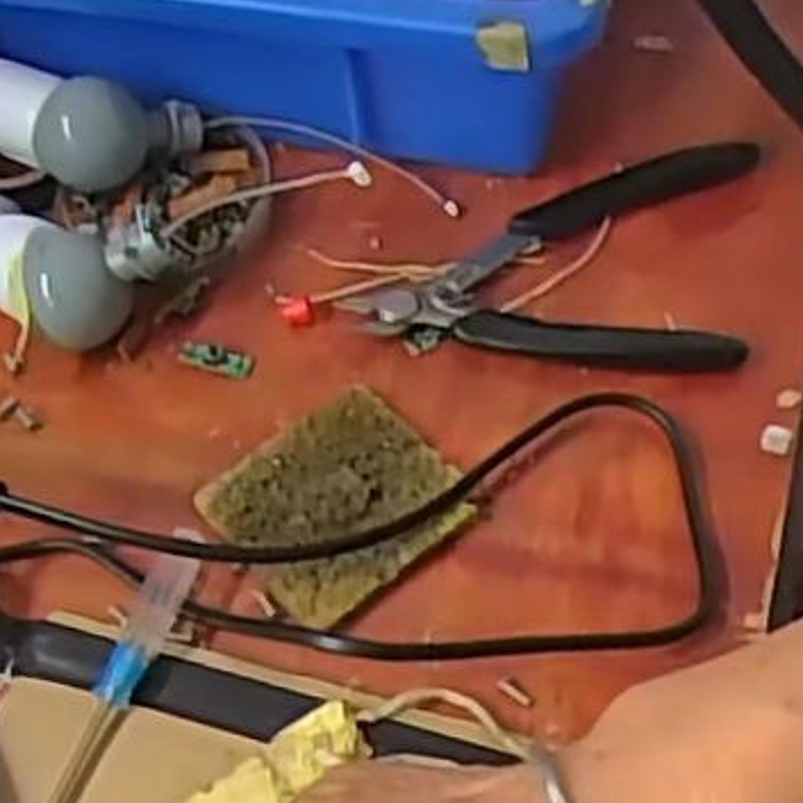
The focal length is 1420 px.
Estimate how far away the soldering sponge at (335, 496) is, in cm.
41.5
